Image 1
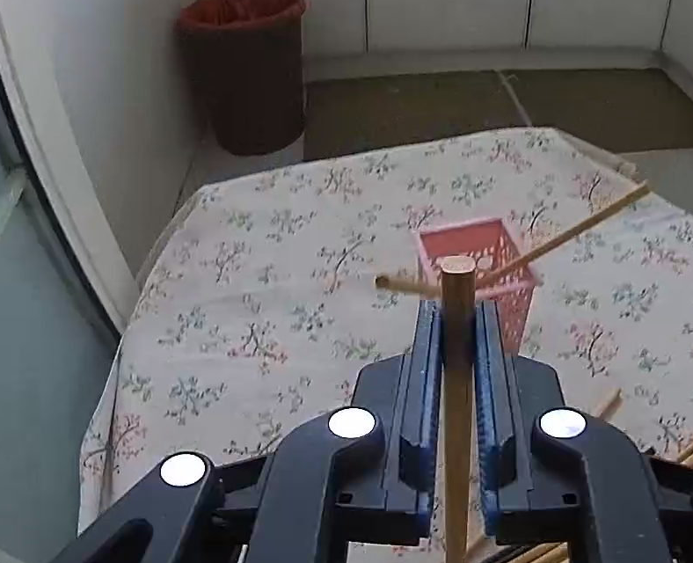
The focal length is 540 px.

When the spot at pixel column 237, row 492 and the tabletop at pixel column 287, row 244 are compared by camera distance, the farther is the tabletop at pixel column 287, row 244.
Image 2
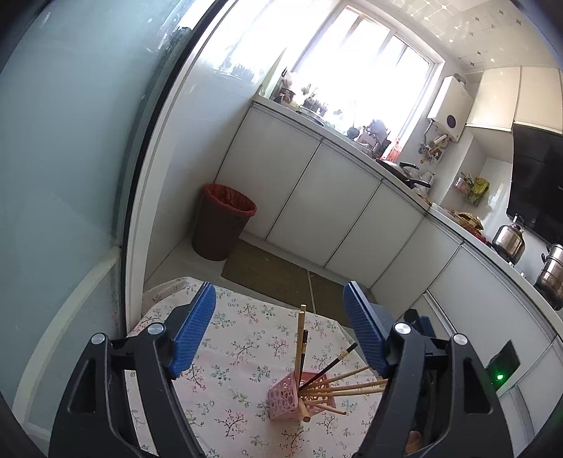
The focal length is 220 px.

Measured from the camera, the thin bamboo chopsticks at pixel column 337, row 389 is 28 centimeters away.
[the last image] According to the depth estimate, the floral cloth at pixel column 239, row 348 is 40 centimeters from the camera.
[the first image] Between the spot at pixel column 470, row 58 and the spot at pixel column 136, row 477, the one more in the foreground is the spot at pixel column 136, row 477.
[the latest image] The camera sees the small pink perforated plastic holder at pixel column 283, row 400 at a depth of 28 centimeters.
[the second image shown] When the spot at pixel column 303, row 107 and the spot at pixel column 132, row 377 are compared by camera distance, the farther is the spot at pixel column 303, row 107.
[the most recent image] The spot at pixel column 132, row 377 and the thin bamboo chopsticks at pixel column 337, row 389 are 34 centimeters apart.
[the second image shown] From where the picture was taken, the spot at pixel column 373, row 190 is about 111 centimeters away.
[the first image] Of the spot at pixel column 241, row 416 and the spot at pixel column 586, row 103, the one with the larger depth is the spot at pixel column 586, row 103.
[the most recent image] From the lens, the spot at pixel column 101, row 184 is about 15 centimeters away.
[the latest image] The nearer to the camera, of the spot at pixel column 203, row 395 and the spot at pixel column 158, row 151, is the spot at pixel column 158, row 151.
